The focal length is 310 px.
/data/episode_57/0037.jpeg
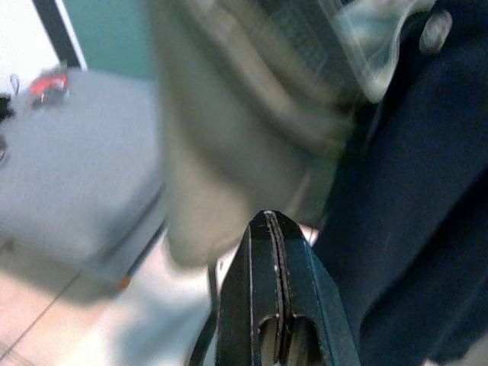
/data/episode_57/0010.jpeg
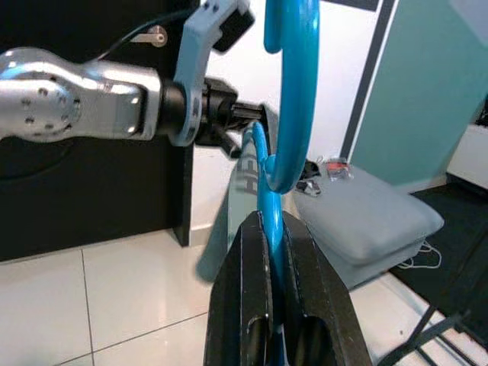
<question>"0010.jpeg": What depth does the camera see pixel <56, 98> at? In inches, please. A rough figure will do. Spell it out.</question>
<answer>Nine inches</answer>
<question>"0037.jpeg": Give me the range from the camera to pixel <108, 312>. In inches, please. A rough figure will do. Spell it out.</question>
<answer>Thirty-one inches</answer>
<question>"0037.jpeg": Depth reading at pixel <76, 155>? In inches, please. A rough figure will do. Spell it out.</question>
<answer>Twenty-six inches</answer>
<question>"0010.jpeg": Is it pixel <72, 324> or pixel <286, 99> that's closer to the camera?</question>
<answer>Pixel <286, 99></answer>
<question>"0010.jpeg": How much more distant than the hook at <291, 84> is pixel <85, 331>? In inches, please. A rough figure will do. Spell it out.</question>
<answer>Thirty-five inches</answer>
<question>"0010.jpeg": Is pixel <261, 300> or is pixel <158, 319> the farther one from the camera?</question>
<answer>Pixel <158, 319></answer>
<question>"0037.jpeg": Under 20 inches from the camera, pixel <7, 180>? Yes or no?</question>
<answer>No</answer>
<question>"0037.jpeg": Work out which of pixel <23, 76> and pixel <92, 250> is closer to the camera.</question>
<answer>Pixel <92, 250></answer>
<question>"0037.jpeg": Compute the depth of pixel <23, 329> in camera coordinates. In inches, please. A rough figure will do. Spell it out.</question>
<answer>Thirty inches</answer>
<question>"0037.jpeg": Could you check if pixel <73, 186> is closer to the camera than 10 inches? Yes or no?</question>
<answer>No</answer>
